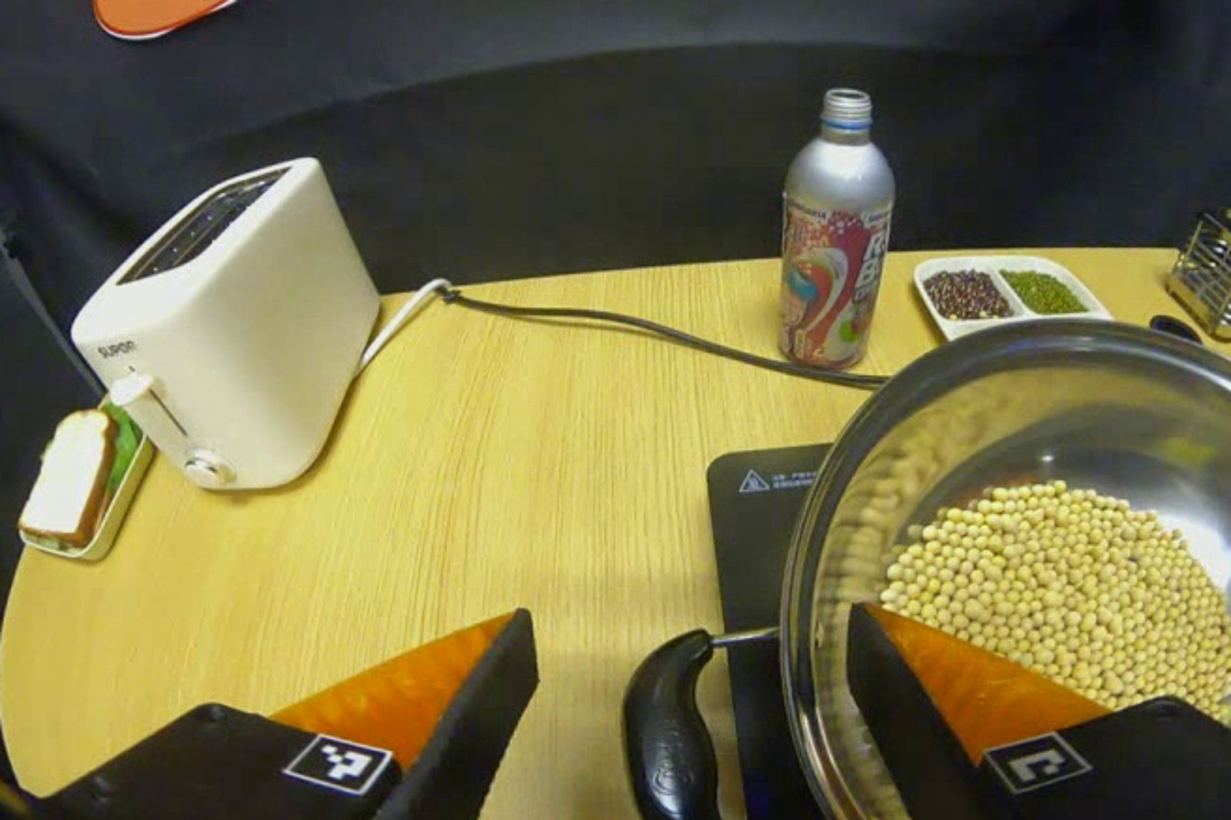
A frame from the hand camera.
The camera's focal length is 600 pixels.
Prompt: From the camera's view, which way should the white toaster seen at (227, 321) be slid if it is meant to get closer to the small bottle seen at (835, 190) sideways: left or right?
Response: Right

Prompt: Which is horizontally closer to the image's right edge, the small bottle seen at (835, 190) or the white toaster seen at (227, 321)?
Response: The small bottle

